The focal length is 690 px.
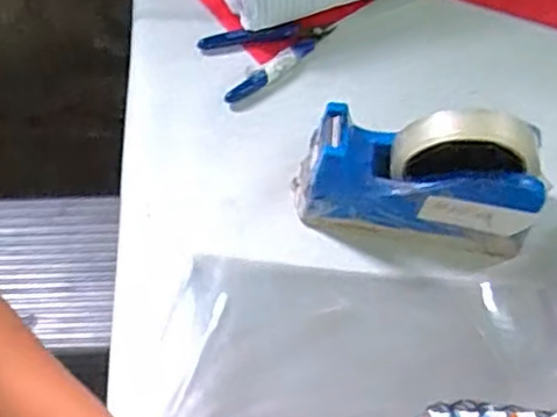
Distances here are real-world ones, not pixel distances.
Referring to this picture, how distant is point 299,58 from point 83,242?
500mm

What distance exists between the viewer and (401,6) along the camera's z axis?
61.9cm

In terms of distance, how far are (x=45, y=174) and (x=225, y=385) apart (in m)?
0.92

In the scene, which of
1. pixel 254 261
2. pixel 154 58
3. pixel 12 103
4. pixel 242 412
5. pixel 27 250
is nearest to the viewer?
pixel 242 412

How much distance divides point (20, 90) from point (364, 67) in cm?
83.5

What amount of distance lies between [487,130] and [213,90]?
23.2 cm

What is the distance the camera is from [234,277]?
50.3cm

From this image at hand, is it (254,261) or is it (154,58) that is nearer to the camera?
(254,261)

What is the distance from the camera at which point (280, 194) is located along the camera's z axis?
538 millimetres

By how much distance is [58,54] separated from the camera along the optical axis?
1.19 metres

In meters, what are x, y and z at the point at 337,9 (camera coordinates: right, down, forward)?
(0.052, -0.176, 0.613)

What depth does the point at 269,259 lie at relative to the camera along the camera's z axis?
1.680 ft

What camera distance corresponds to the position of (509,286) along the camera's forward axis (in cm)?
51.2

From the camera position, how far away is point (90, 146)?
1262 millimetres

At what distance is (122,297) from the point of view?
474mm

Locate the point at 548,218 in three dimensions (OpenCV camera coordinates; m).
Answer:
(0.206, 0.008, 0.550)

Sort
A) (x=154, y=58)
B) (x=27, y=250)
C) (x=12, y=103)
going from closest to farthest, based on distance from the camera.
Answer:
1. (x=154, y=58)
2. (x=27, y=250)
3. (x=12, y=103)

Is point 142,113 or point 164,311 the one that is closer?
point 164,311

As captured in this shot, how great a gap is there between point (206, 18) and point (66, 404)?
41.5 centimetres

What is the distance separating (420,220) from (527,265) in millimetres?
88

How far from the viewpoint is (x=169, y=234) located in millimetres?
510

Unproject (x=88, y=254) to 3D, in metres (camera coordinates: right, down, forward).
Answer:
(-0.268, 0.066, 0.950)

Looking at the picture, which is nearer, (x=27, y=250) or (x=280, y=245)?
(x=280, y=245)
